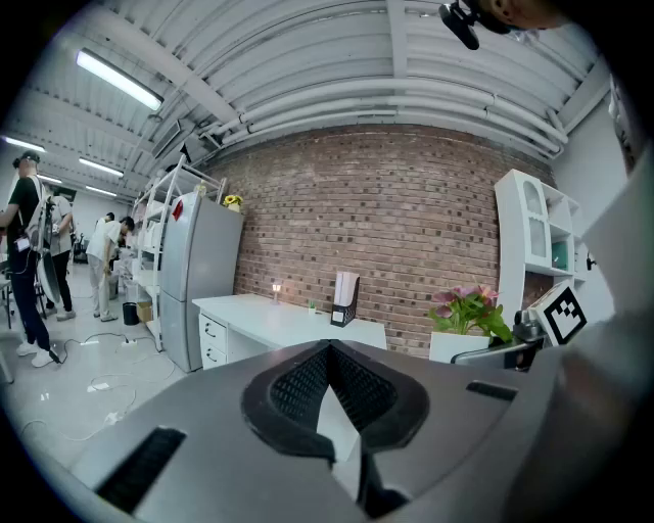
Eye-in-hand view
In this picture, how far from the camera is the spot at pixel (x=408, y=196)? In millimetres, please. Number only.
1074
Along the viewing direction, how far away is the spot at pixel (x=262, y=303)? In millimetres, please. Number only.
1141
what's the real distance the spot at pixel (x=351, y=242) to the spot at pixel (x=341, y=394)
In millimetres, please. Number only.
1134
